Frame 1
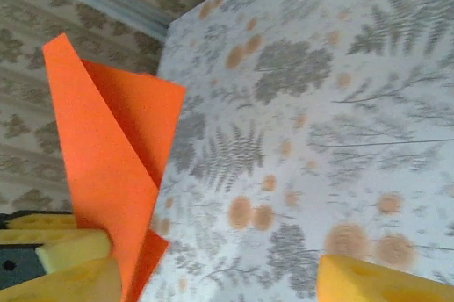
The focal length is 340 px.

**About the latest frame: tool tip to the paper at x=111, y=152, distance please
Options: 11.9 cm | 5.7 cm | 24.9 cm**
11.9 cm

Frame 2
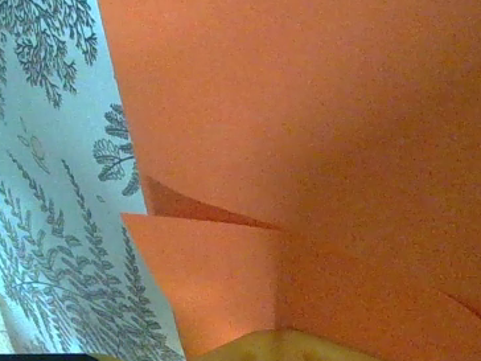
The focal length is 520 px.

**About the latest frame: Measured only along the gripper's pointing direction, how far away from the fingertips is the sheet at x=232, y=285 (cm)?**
1.0 cm.

